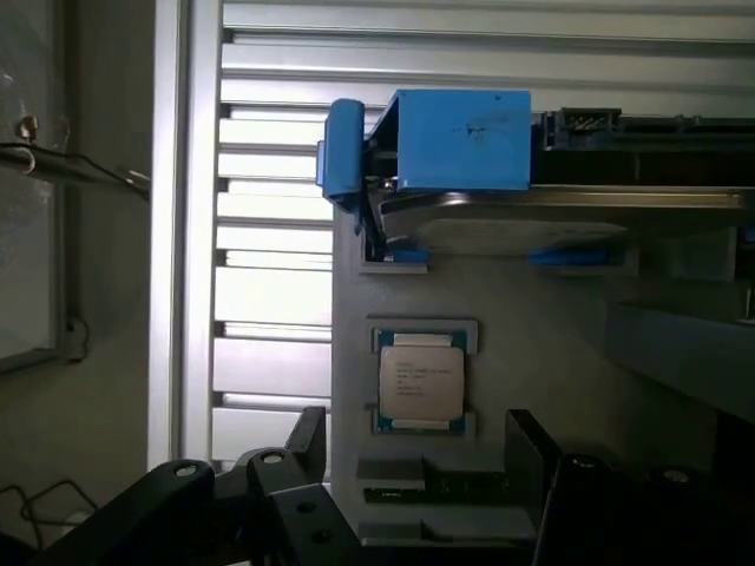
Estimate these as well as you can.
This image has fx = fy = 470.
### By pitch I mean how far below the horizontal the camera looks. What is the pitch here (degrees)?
86°

